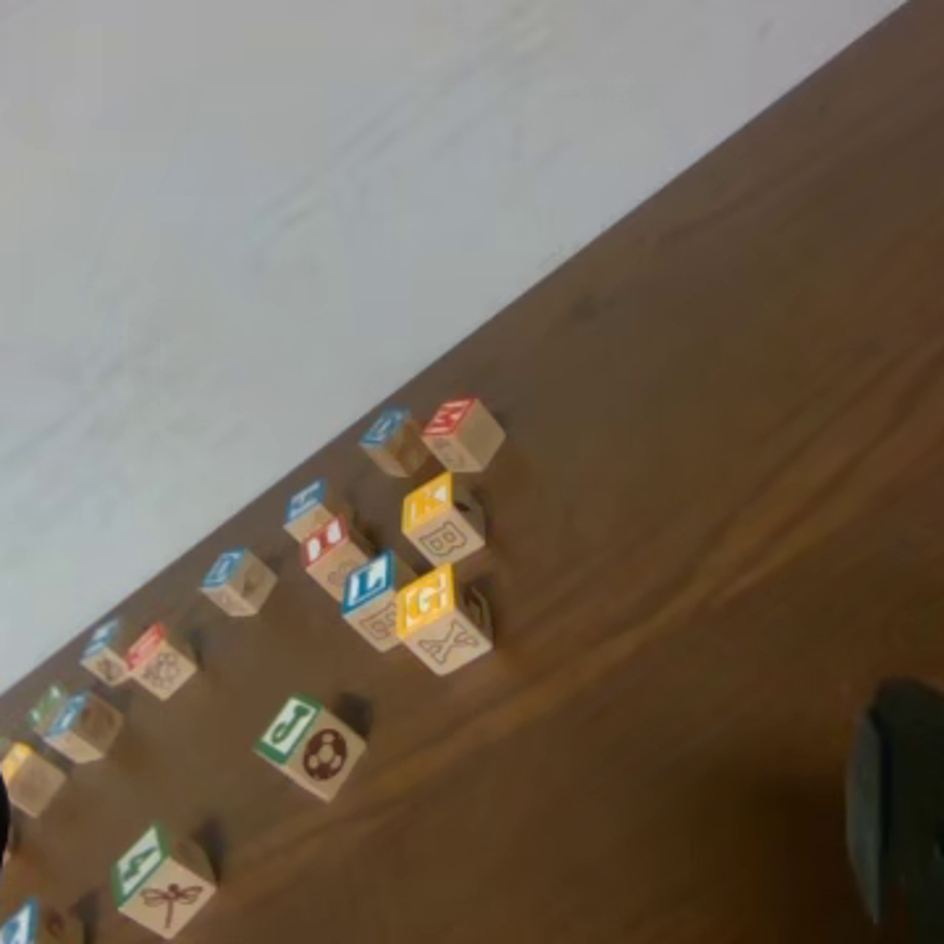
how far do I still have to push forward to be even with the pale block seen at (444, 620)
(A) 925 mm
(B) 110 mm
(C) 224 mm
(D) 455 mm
C

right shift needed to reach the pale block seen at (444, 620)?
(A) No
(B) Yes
B

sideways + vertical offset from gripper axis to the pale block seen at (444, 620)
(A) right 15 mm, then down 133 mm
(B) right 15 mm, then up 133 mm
A

